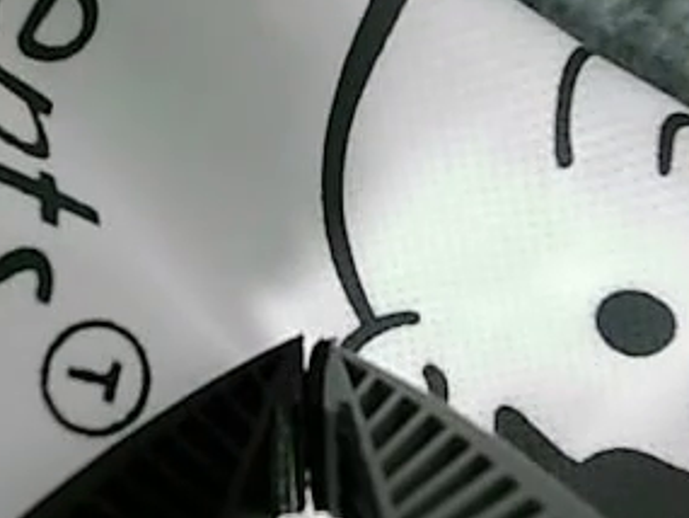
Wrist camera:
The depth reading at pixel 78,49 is 14.5 centimetres.
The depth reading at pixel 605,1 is 13.6 centimetres.
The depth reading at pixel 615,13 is 13.7 centimetres.
